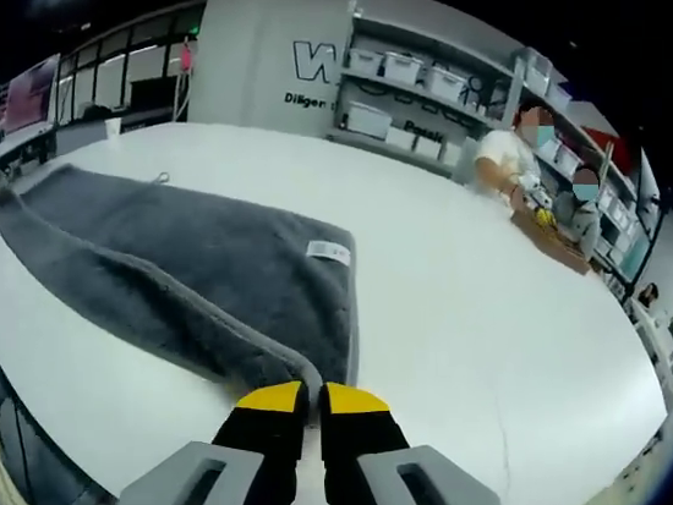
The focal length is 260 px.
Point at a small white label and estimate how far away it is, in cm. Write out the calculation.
Position in the image: (328, 251)
Edge pixels: (307, 245), (350, 257)
Size in the image = sqrt((350 - 307)^2 + (257 - 245)^2) = 45 px
Real size: about 5.0 cm
Distance = focal length * real size / size in the image = 260 * 5.0 / 45 = 28.9 cm
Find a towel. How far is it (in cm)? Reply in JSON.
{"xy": [180, 254], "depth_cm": 24.5}
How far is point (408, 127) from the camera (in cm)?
225.6
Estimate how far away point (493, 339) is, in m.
0.228
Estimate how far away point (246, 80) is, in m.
2.211
